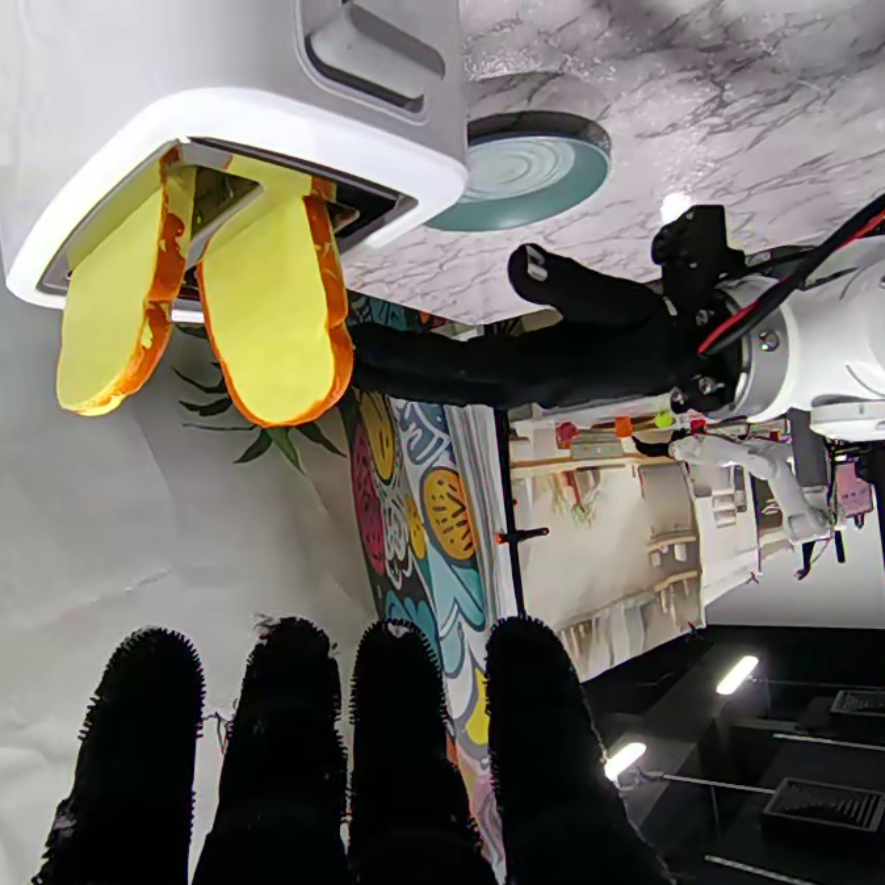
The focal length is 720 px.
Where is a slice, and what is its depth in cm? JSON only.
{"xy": [128, 277], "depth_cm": 26.9}
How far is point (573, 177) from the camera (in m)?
0.630
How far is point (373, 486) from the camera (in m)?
1.275
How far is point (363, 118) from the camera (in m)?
0.228
